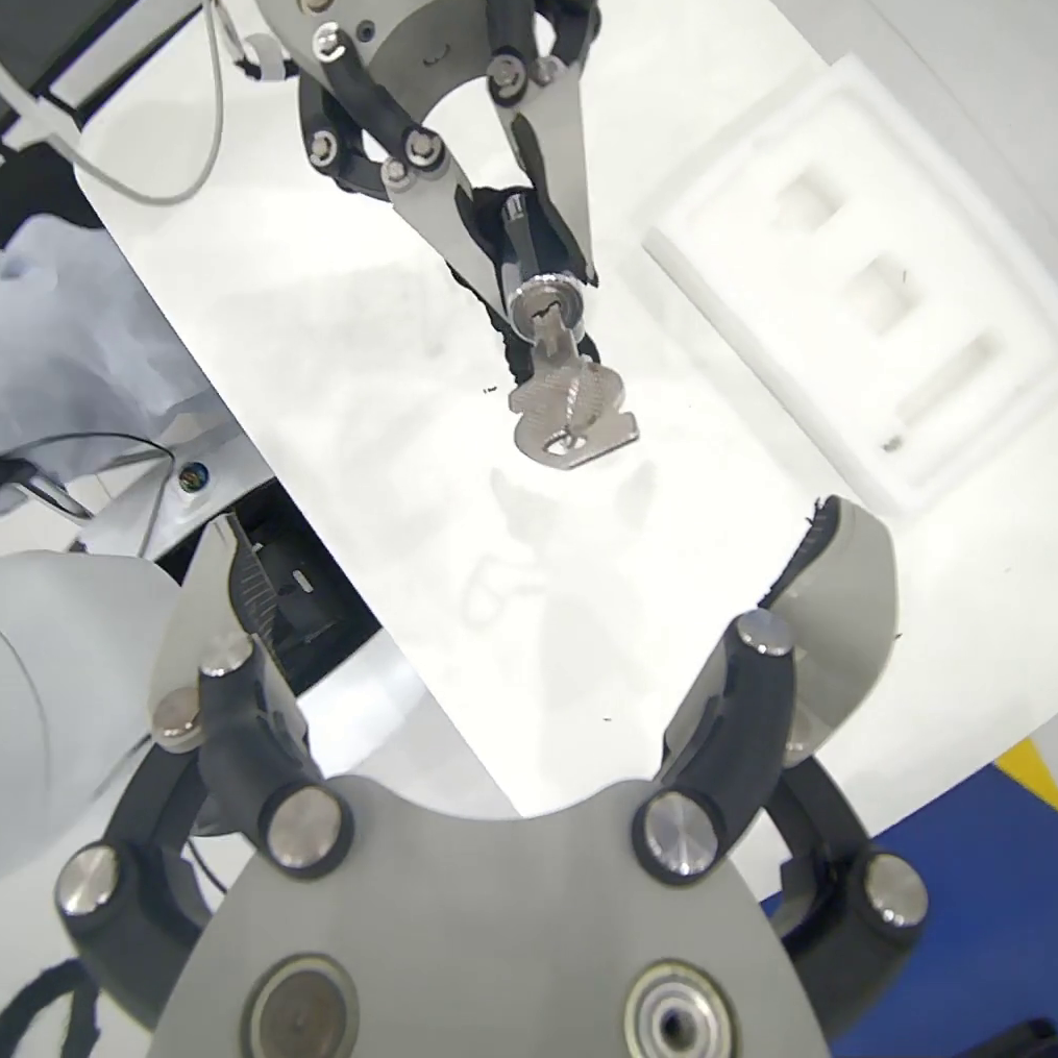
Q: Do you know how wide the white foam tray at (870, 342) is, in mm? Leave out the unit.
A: 217
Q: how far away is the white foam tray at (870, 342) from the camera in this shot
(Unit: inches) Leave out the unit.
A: 14.7
